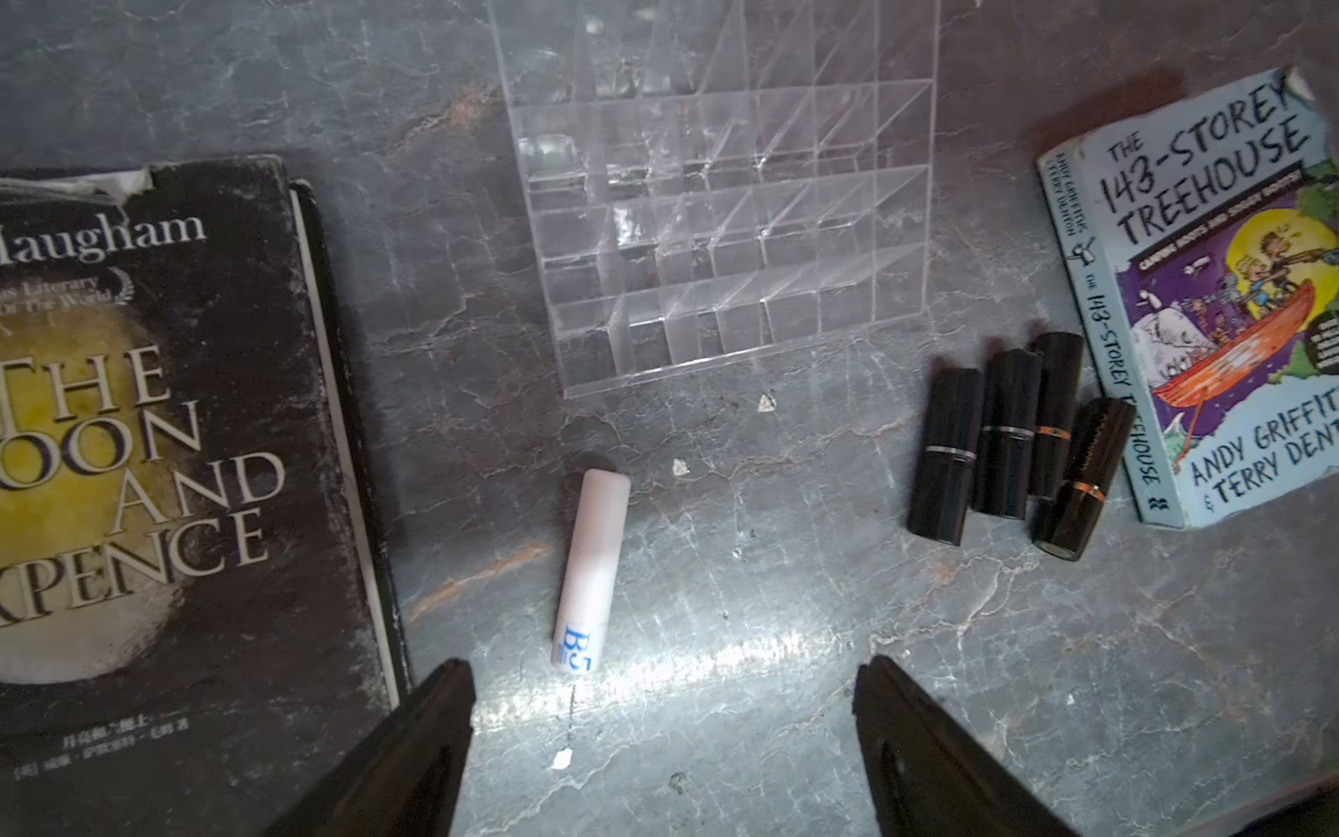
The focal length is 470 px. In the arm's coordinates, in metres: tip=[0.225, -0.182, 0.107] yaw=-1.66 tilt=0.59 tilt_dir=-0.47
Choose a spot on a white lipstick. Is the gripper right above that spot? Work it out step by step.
White lipstick: pixel (591, 573)
Where the gripper would land: (611, 578)
Offset right in the image ~ -0.008 m
Offset up in the image ~ 0.001 m
Image right, in the arm's axes = (cos(yaw), sin(yaw)) = (cos(-1.66), sin(-1.66)) = (-0.089, -0.996)
Image up, in the arm's axes = (-sin(yaw), cos(yaw)) = (0.996, -0.089)
Move = offset right * image right + offset up * image up = -0.008 * (-0.089, -0.996) + 0.001 * (0.996, -0.089) = (0.002, 0.008) m
Goal = tip + move = (0.225, -0.182) + (0.002, 0.008) = (0.227, -0.174) m
Distance to move = sqrt(0.002**2 + 0.008**2) = 0.008 m
Lined up (within 0.02 m)? 0.008 < 0.02, so yes
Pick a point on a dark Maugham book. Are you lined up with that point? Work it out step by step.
Dark Maugham book: pixel (144, 434)
Where the gripper would land: (611, 578)
Offset right in the image ~ -0.143 m
Offset up in the image ~ 0.049 m
Image right, in the arm's axes = (cos(yaw), sin(yaw)) = (cos(-1.66), sin(-1.66)) = (-0.089, -0.996)
Image up, in the arm's axes = (-sin(yaw), cos(yaw)) = (0.996, -0.089)
Move = offset right * image right + offset up * image up = -0.143 * (-0.089, -0.996) + 0.049 * (0.996, -0.089) = (0.062, 0.138) m
Goal = tip + move = (0.225, -0.182) + (0.062, 0.138) = (0.287, -0.044) m
Distance to move = sqrt(0.062**2 + 0.138**2) = 0.151 m
Lined up (within 0.02 m)? 0.151 >= 0.02, so no
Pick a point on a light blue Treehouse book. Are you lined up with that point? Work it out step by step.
Light blue Treehouse book: pixel (1218, 291)
Where the gripper would land: (611, 578)
Offset right in the image ~ 0.312 m
Offset up in the image ~ 0.119 m
Image right, in the arm's axes = (cos(yaw), sin(yaw)) = (cos(-1.66), sin(-1.66)) = (-0.089, -0.996)
Image up, in the arm's axes = (-sin(yaw), cos(yaw)) = (0.996, -0.089)
Move = offset right * image right + offset up * image up = 0.312 * (-0.089, -0.996) + 0.119 * (0.996, -0.089) = (0.091, -0.321) m
Goal = tip + move = (0.225, -0.182) + (0.091, -0.321) = (0.316, -0.503) m
Distance to move = sqrt(0.091**2 + (-0.321)**2) = 0.334 m
Lined up (within 0.02 m)? 0.334 >= 0.02, so no
